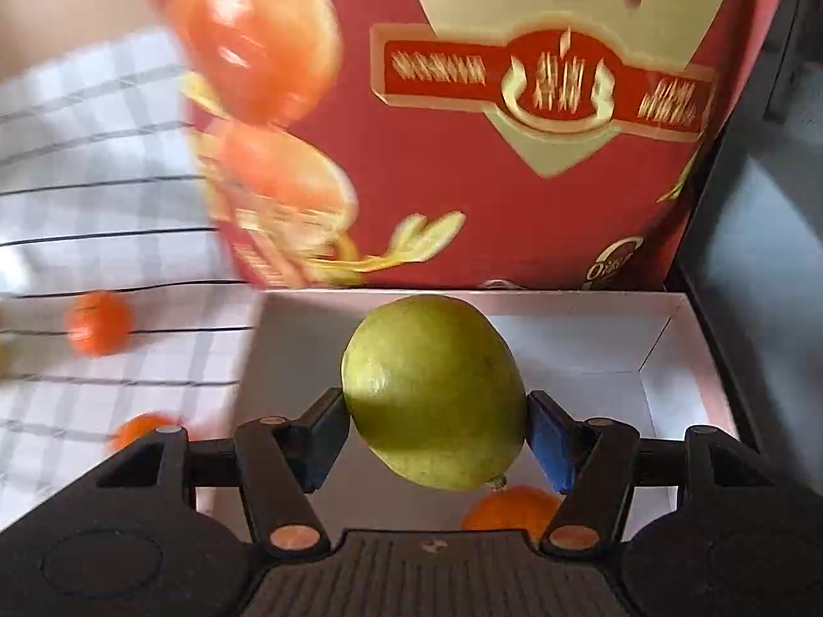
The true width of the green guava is 48mm.
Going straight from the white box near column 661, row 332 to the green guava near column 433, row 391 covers 153mm.
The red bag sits 139mm from the camera.
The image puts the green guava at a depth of 113mm.
